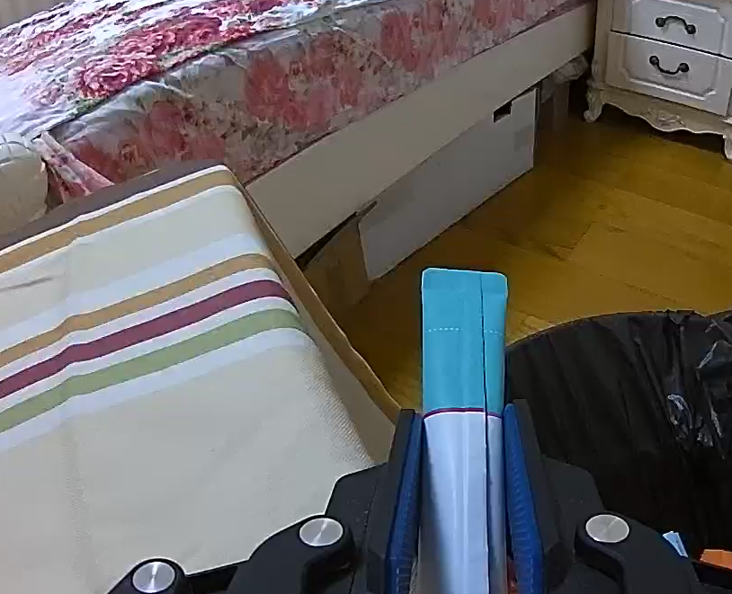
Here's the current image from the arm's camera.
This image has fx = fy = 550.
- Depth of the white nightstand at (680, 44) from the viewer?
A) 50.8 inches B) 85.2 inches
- A
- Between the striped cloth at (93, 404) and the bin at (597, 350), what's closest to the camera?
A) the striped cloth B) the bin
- A
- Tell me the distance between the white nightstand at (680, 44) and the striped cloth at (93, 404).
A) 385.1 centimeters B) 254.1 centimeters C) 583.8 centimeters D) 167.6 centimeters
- D
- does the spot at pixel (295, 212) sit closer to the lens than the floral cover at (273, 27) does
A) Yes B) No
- B
